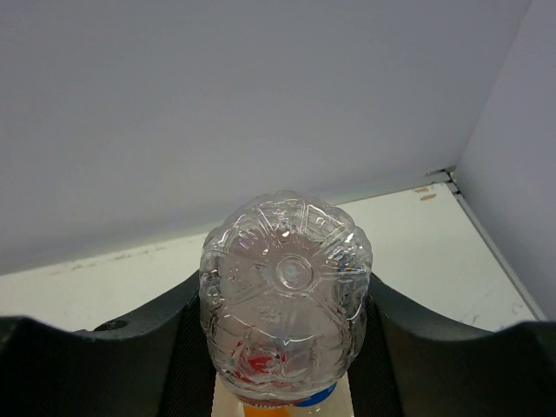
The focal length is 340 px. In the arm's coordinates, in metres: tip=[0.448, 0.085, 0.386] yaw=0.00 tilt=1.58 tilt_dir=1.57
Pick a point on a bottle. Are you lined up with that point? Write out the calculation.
Bottle: at (284, 271)
Where the gripper would land if it went straight down: (313, 413)
Gap right in the image ≈ 0.006 m (measured parallel to the ground, though from here the point appears left of the landing spot)
Gap up in the image ≈ -0.032 m (measured parallel to the ground, though from here the point appears above the landing spot)
Image right, in the arm's axes = (cos(yaw), sin(yaw)) = (cos(0.00), sin(0.00)) = (1.000, 0.000)
Image up, in the arm's axes = (-sin(yaw), cos(yaw)) = (0.000, 1.000)
Move = gap right * image right + gap up * image up = 0.006 * (1.000, 0.000) + (-0.032) * (0.000, 1.000) = (0.006, -0.032) m
Goal = tip + move = (0.448, 0.085) + (0.006, -0.032) = (0.454, 0.053) m
Distance to move = sqrt(0.006^2 + (-0.032)^2) = 0.033 m
Lined up (within 0.02 m)? 0.033 >= 0.02, so no
